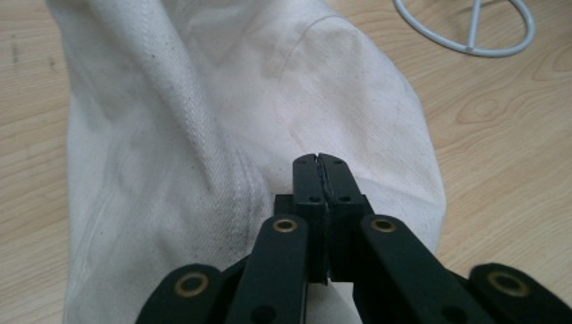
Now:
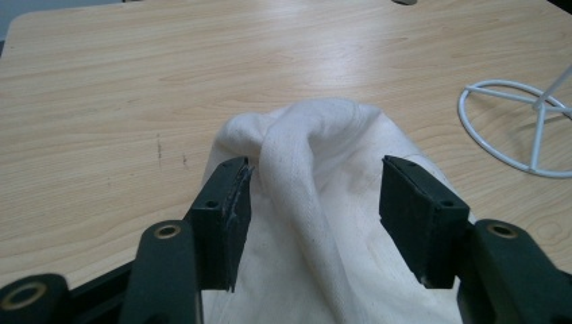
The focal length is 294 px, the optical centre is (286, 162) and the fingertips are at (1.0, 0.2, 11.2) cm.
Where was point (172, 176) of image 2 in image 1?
[33, 82]
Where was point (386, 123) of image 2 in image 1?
out of view
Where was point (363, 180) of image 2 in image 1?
[277, 56]
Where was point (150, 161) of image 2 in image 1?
[2, 66]
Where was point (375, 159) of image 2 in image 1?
[287, 27]
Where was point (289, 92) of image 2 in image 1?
out of view
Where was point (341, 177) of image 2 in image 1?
[251, 57]
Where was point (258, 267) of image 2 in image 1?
[137, 163]
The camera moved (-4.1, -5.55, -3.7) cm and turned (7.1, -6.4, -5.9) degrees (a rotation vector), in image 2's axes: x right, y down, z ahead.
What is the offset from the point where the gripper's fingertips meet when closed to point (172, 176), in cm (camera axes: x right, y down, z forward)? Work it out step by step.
In image 1: (33, 82)
Lens distortion: small
Without the rotation = (33, 82) rotated by (-7.1, 6.4, 5.9) degrees = (98, 104)
Disparity in x = 98 - 172 = -74 px
Pixels from centre = 98 - 286 = -188 px
Depth = (focal length * move right - pixels from centre * move ahead) / disparity = (294 * (-4.1) - (-188) * (-3.7)) / (-74) = (-1205.4 - 695.6) / (-74) = -1901 / (-74) = 25.7 cm
Right of the camera = (x - centre x) * depth / focal length = (172 - 286) * 25.7 / 294 = -10.0 cm
Down from the camera = (y - centre y) * depth / focal length = (176 - 162) * 25.7 / 294 = 1.2 cm
Offset = (right, down, depth) - fingertips = (-10.0, 1.2, 25.7) - (1.0, 0.2, 11.2) = (-11.0, 1.0, 14.5) cm
Between the fingers? no
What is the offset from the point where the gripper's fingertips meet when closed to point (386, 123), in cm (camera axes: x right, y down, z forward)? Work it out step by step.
In image 1: out of view, so can't triangulate
Depth by eye ≈ 24.2 cm
Right of the camera = (x - centre x) * depth / focal length = (386 - 286) * 24.2 / 294 = 8.2 cm
Down from the camera = (y - centre y) * depth / focal length = (123 - 162) * 24.2 / 294 = -3.2 cm
Offset = (right, down, depth) - fingertips = (8.2, -3.2, 24.2) - (1.0, 0.2, 11.2) = (7.2, -3.4, 13.0) cm
Between the fingers? no
